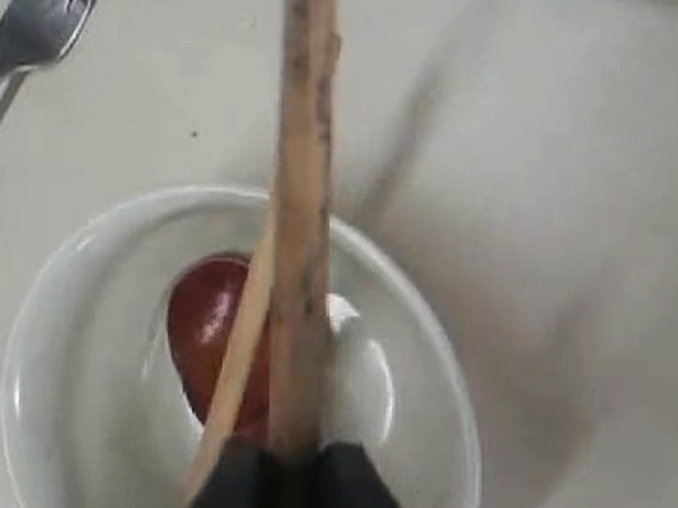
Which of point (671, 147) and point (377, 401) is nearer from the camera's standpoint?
point (671, 147)

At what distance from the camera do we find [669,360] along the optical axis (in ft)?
0.809

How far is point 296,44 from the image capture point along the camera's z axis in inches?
4.32

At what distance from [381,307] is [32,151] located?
0.125 meters

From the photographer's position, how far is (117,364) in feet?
0.881

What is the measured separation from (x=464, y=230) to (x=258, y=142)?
0.065 metres

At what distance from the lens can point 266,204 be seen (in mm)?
221

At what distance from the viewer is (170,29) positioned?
27.9 centimetres

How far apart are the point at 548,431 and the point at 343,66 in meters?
0.116

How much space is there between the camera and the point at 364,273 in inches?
10.46

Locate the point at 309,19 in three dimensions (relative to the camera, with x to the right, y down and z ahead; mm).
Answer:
(-3, -27, 109)

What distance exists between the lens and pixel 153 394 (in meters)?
0.277

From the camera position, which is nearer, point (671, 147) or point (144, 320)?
point (671, 147)

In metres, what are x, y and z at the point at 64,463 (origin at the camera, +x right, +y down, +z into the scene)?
(-0.077, 0.059, 0.254)

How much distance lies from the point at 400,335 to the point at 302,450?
155mm

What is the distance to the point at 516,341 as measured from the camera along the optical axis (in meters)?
0.257

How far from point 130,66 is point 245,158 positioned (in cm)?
4.7

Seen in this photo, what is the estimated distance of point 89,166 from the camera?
29.1 centimetres

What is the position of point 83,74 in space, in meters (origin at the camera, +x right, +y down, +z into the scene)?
(-0.080, -0.057, 0.289)

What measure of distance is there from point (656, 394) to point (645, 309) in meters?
0.022
